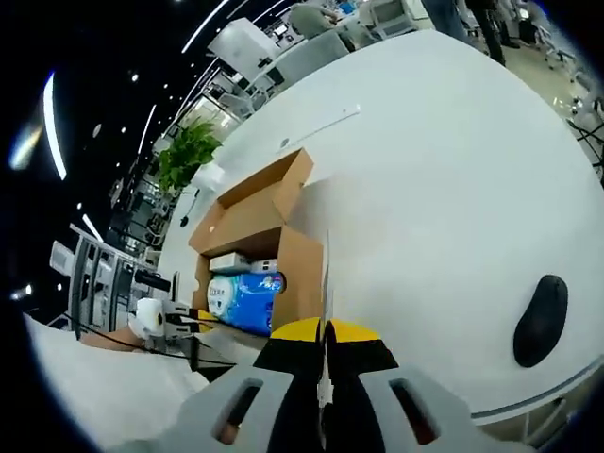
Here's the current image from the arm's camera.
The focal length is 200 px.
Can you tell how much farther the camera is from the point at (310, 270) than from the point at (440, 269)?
2.9 inches.
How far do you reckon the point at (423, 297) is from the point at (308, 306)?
5.8 inches.
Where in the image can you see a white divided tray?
Not found.
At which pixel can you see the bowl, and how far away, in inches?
Not in the image.
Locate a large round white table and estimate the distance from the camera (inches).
(443, 189), 9.1 inches
